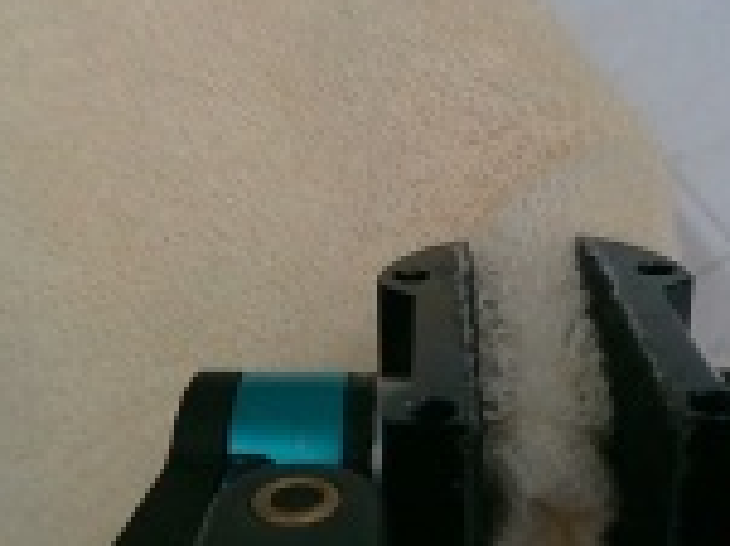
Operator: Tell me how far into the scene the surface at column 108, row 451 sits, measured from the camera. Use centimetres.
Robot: 16
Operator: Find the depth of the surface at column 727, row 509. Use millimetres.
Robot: 76
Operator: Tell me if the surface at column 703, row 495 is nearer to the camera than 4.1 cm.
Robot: nope
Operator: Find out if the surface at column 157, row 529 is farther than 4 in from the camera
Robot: nope
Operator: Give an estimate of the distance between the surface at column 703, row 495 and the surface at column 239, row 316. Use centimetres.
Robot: 9
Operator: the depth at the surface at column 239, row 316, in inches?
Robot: 6
